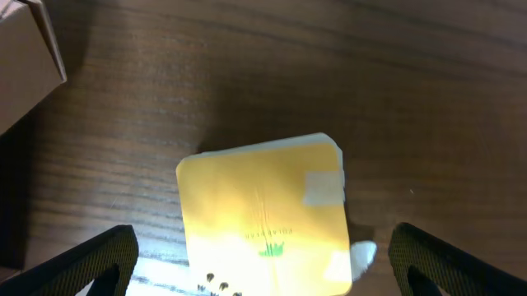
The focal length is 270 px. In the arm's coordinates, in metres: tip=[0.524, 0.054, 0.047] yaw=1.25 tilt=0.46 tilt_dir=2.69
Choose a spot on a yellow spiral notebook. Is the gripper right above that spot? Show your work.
Yellow spiral notebook: pixel (262, 189)
Spot straight below the gripper: (256, 221)
Gap right in the image: about 0.003 m
Gap up in the image: about 0.015 m
Image right, in the arm's axes = (cos(yaw), sin(yaw)) = (cos(1.25), sin(1.25)) = (0.315, 0.949)
Image up, in the arm's axes = (-sin(yaw), cos(yaw)) = (-0.949, 0.315)
Move = gap right * image right + gap up * image up = 0.003 * (0.315, 0.949) + 0.015 * (-0.949, 0.315) = (-0.013, 0.008) m
New position = tip + move = (0.524, 0.054) + (-0.013, 0.008) = (0.511, 0.062) m
Length of the move = sqrt((-0.013)^2 + 0.008^2) = 0.015 m
Lined up (within 0.02 m)? 0.015 < 0.02, so yes
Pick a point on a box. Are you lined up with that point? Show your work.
Box: pixel (31, 66)
Spot straight below the gripper: (256, 221)
Gap right in the image: about -0.099 m
Gap up in the image: about 0.070 m
Image right, in the arm's axes = (cos(yaw), sin(yaw)) = (cos(1.25), sin(1.25)) = (0.315, 0.949)
Image up, in the arm's axes = (-sin(yaw), cos(yaw)) = (-0.949, 0.315)
Move = gap right * image right + gap up * image up = -0.099 * (0.315, 0.949) + 0.070 * (-0.949, 0.315) = (-0.098, -0.072) m
New position = tip + move = (0.524, 0.054) + (-0.098, -0.072) = (0.426, -0.018) m
Length of the move = sqrt((-0.098)^2 + (-0.072)^2) = 0.122 m
Lined up (within 0.02 m)? 0.122 >= 0.02, so no
